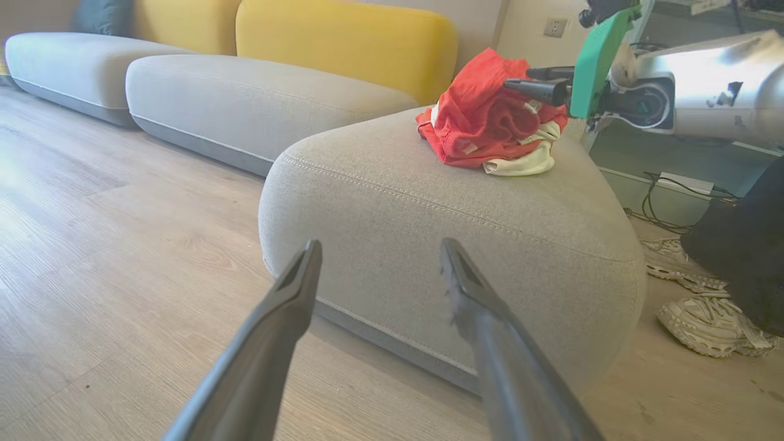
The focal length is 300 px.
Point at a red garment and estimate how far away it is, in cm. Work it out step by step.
Location: (486, 120)
Endpoints: (455, 77), (521, 155)
Apparent size = √((521 - 455)² + (155 - 77)²) = 102 px
True size ≈ 14.7 cm
Distance = focal length · true size / apparent size = 300 · 14.7 / 102 = 43.2 cm
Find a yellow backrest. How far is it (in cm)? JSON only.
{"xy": [382, 45], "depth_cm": 127.6}
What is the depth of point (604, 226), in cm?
36.5
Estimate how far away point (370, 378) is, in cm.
52.1
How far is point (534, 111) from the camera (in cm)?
41.8
